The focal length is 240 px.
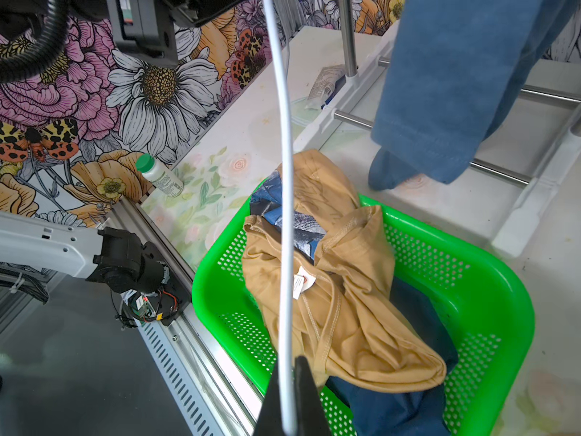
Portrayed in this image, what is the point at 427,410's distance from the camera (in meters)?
0.232

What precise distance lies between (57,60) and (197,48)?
0.302 meters

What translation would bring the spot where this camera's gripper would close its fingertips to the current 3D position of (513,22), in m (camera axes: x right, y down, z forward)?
(0.090, -0.128, 0.009)

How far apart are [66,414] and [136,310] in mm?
206

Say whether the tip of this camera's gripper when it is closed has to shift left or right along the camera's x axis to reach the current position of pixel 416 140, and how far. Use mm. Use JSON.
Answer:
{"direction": "right", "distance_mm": 78}

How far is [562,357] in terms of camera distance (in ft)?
0.926

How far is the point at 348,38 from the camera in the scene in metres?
0.466

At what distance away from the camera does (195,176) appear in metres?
0.616

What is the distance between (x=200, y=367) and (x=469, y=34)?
485mm

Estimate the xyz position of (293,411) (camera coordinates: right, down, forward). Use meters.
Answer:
(0.001, 0.049, 0.065)

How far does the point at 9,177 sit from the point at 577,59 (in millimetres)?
1110

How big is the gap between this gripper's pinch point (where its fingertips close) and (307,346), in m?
0.232

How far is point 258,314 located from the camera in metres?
0.412

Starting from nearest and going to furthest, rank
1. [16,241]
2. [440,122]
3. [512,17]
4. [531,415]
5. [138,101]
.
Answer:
[512,17]
[440,122]
[531,415]
[16,241]
[138,101]

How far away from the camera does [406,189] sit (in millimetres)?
433

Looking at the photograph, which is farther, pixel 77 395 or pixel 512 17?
pixel 77 395

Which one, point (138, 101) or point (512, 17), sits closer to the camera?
point (512, 17)

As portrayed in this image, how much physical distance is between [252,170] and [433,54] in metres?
0.466

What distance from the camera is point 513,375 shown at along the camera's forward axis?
22.2 cm

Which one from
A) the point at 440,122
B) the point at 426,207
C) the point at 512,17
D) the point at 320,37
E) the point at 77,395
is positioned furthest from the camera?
the point at 320,37

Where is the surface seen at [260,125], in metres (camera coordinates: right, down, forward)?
(-0.077, -0.217, 0.625)

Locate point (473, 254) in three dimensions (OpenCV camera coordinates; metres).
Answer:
(0.205, 0.038, 0.272)

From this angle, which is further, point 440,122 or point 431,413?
point 431,413

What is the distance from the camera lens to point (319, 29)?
2.403 feet

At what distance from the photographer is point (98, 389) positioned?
0.439 m

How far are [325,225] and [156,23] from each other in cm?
23.0

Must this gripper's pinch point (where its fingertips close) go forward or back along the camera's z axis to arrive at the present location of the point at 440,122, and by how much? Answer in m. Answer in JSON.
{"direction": "forward", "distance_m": 0.046}
